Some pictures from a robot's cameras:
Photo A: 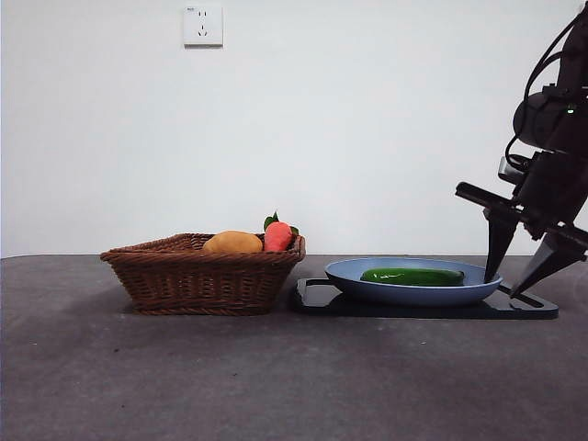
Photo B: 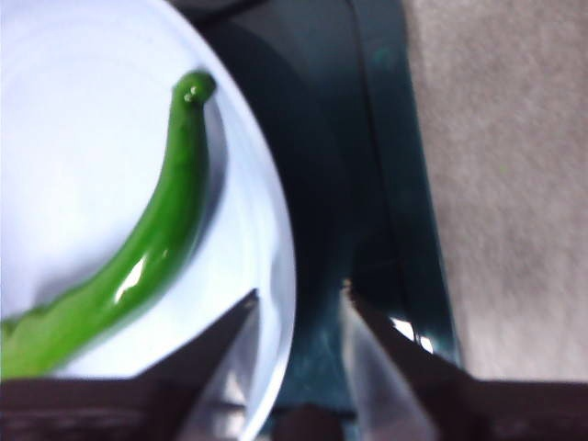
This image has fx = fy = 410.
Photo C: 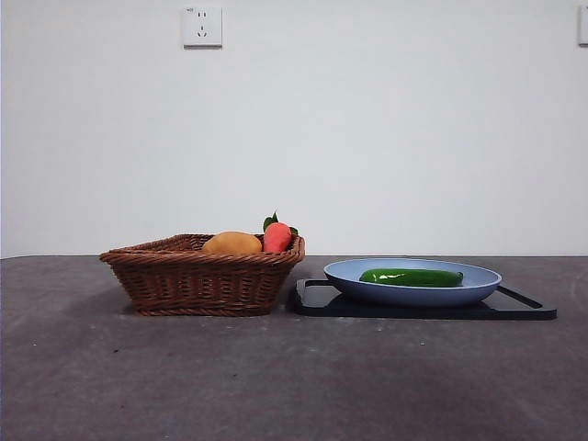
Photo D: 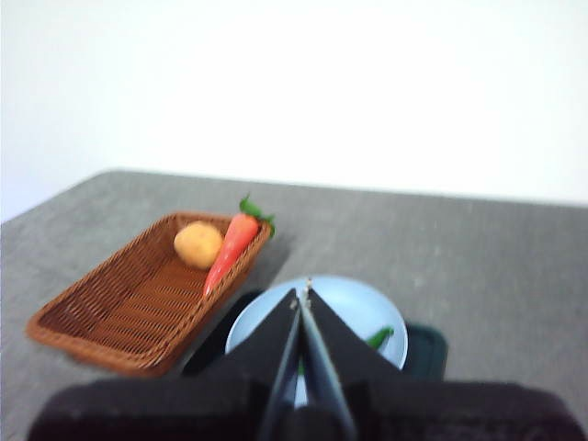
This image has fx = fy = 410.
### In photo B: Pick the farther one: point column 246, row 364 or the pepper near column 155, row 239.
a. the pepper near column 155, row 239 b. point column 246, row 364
a

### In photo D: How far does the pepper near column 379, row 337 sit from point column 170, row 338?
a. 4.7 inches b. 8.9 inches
b

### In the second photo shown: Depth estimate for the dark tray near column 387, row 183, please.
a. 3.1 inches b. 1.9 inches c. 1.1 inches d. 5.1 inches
d

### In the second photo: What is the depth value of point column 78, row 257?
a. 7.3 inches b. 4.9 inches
a

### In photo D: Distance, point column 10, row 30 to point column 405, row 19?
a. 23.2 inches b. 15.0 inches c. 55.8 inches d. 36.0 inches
d

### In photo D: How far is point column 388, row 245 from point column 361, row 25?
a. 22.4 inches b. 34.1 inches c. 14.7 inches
c

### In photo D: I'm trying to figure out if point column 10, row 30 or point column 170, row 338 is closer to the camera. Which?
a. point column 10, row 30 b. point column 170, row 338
b

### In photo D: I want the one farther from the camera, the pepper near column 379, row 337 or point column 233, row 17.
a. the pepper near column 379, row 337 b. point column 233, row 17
b

